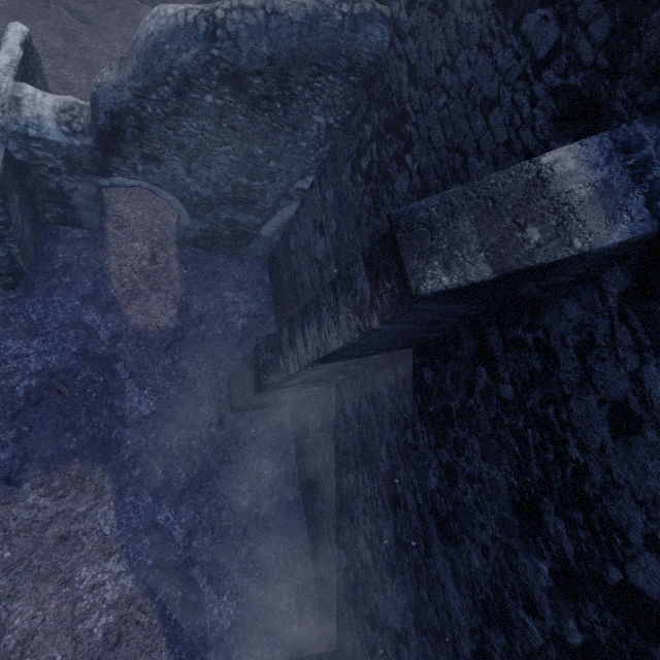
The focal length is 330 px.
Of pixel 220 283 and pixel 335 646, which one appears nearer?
pixel 335 646

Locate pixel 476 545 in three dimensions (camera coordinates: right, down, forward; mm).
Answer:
(1282, 1876, 2879)

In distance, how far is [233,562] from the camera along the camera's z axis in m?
5.10

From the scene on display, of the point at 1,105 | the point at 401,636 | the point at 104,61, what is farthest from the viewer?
the point at 104,61

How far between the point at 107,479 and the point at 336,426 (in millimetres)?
3381

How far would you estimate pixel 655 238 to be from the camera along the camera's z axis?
184 centimetres

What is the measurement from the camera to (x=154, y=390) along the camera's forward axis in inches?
215

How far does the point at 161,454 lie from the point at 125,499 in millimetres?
718

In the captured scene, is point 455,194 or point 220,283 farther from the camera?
point 220,283

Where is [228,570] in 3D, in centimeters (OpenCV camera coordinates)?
(-155, 367, 503)

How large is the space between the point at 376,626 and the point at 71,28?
41.0 ft

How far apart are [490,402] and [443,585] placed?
192 cm

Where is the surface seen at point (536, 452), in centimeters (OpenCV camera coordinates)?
(153, 90, 244)

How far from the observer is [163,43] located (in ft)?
12.0

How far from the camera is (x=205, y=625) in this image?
4676 mm

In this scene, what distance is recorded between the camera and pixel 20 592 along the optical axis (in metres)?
3.98

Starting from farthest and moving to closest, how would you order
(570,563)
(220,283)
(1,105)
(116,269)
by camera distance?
(220,283) > (116,269) > (1,105) > (570,563)

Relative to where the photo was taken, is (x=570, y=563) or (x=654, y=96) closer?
(x=654, y=96)

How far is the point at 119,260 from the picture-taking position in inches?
234

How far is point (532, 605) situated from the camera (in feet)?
8.13

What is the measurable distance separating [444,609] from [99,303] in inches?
250

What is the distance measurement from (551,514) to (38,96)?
23.6ft

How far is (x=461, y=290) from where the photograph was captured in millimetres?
2016
